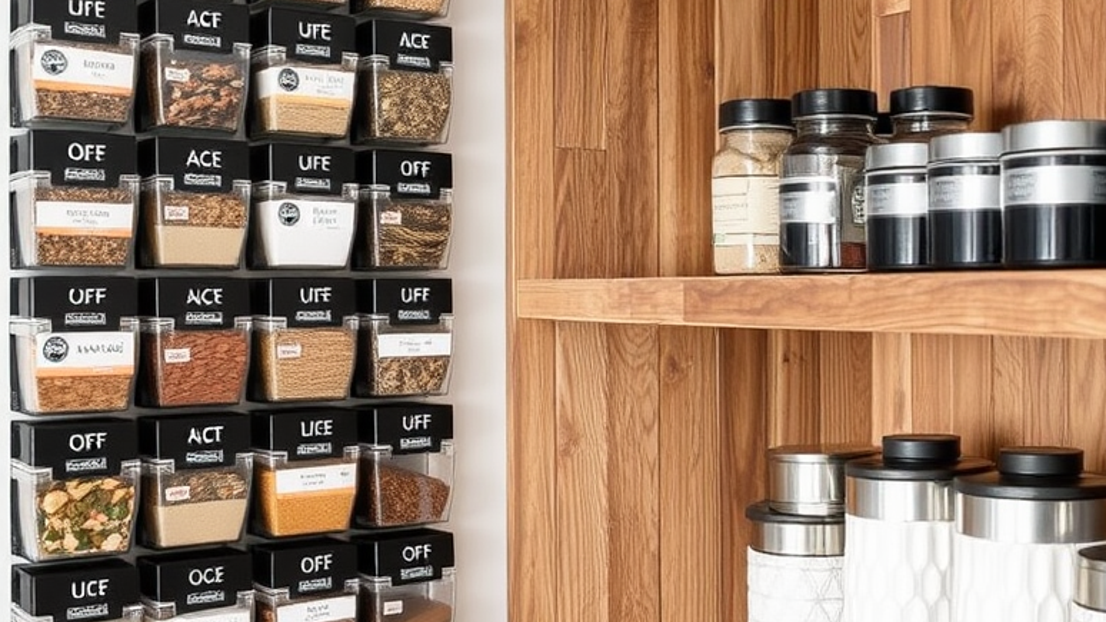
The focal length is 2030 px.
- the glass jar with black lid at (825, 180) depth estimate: 116 centimeters.
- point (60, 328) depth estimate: 108 centimeters.
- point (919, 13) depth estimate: 141 centimeters.
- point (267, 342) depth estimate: 116 centimeters.
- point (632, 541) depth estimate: 135 centimeters.
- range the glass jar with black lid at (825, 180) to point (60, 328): 43 centimeters.
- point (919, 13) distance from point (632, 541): 41 centimeters.
